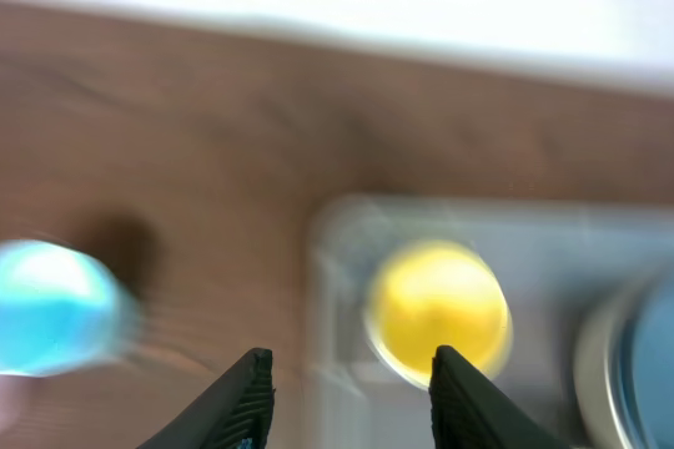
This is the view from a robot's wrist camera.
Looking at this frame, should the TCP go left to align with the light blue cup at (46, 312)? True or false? true
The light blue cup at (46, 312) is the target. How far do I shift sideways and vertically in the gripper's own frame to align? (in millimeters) left: 182 and down: 85
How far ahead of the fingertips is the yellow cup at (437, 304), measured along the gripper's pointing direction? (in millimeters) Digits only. 110
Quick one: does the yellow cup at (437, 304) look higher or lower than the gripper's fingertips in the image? higher
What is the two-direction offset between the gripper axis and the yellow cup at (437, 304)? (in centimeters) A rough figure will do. right: 5 and down: 6
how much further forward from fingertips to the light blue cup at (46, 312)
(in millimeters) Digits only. 127
